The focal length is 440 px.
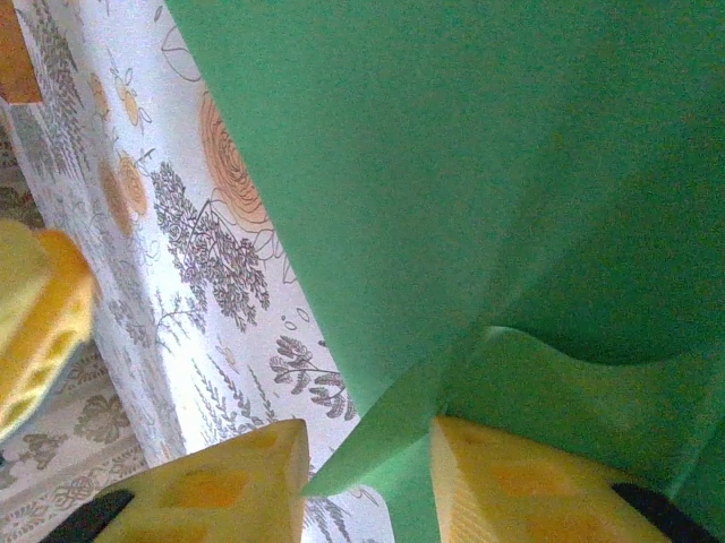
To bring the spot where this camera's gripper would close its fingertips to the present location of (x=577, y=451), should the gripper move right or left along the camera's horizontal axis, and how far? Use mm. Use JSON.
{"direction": "right", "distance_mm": 32}

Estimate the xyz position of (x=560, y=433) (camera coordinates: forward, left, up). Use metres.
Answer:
(0.070, -0.031, -0.026)

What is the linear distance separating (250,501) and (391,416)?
0.120 ft

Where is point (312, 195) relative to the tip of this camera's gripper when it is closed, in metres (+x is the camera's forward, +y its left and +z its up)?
(0.006, 0.013, 0.053)

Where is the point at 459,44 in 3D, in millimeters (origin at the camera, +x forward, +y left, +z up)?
(62, -13, 32)

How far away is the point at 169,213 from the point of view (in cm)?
17.4

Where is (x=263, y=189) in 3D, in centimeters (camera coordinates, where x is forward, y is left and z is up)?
(11.4, 2.6, 2.1)

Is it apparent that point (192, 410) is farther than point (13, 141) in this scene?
No

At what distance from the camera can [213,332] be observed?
18.4 cm

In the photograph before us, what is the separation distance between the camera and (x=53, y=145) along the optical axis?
304 millimetres

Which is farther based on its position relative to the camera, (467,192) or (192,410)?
(192,410)

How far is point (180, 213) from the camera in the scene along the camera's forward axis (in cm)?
16.4

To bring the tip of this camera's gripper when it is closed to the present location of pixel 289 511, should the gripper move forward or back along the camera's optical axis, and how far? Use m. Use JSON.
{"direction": "back", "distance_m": 0.020}

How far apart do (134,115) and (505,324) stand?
16.0 cm

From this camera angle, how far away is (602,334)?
60mm

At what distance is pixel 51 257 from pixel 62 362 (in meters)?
0.038

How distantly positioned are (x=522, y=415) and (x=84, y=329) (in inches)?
4.92

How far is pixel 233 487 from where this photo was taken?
0.070m

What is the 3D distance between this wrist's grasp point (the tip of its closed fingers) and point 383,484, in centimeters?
2.4

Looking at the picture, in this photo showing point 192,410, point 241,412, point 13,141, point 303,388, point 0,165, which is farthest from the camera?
point 0,165

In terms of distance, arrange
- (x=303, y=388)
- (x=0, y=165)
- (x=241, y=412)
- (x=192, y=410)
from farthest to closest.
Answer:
(x=0, y=165), (x=192, y=410), (x=241, y=412), (x=303, y=388)

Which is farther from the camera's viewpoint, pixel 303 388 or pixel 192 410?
pixel 192 410

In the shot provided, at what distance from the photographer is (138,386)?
15.30 inches

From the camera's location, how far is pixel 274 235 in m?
0.118

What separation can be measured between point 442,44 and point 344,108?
24 millimetres

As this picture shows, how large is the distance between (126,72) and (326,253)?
0.117 meters

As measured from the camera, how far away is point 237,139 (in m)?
0.115
